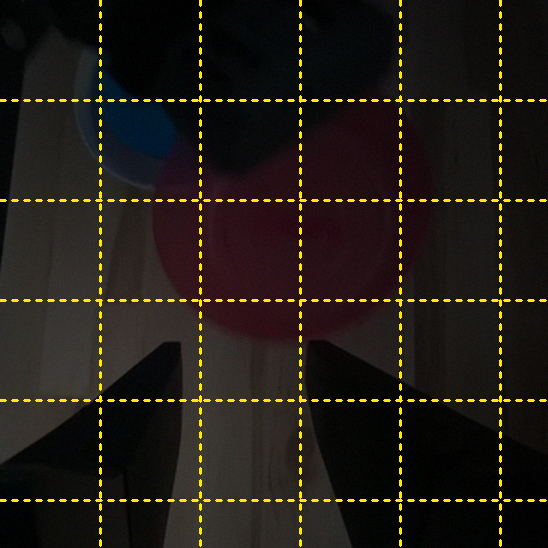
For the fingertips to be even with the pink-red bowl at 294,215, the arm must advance 14 cm.
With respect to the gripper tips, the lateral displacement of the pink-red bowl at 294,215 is 3 cm to the right.
